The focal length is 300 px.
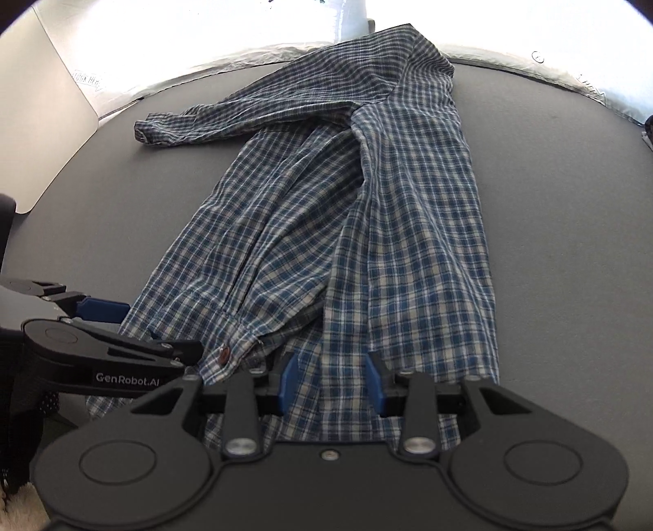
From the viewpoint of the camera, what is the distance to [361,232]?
0.204 metres

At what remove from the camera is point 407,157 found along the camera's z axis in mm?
245

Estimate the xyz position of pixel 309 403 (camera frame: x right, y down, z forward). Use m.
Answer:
(-0.014, 0.071, 0.169)

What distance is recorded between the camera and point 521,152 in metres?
0.278

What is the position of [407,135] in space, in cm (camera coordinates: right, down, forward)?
(7.0, -13.9, 25.6)

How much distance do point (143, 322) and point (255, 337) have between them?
4.49 inches

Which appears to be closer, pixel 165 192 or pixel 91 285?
pixel 91 285

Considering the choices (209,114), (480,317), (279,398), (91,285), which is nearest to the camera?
(279,398)

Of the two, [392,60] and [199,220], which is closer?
[199,220]

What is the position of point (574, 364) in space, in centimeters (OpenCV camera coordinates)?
(16.7, 5.6, 15.6)

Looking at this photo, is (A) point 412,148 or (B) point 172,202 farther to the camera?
(B) point 172,202

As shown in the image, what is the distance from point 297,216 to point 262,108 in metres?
0.202

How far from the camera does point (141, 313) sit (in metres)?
0.219

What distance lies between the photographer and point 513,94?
0.367 m

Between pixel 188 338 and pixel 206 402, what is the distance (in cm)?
14.4

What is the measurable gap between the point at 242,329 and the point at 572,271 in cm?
25.9

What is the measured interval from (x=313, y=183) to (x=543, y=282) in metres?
0.206

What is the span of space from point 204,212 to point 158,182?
0.424 ft

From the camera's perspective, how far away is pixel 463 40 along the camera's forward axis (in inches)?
16.55

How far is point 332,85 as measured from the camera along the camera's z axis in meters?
0.325

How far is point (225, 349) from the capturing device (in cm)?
19.3

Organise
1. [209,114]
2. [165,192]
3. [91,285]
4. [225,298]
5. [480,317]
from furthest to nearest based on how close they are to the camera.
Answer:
[209,114] > [165,192] > [91,285] > [225,298] > [480,317]

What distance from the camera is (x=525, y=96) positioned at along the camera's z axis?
0.364m
